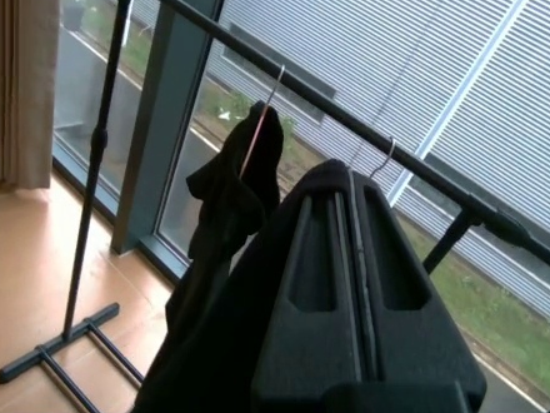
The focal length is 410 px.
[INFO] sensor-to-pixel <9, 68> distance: 5.0 feet
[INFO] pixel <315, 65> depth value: 3.8 feet
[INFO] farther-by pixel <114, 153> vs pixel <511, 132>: 3.2 feet
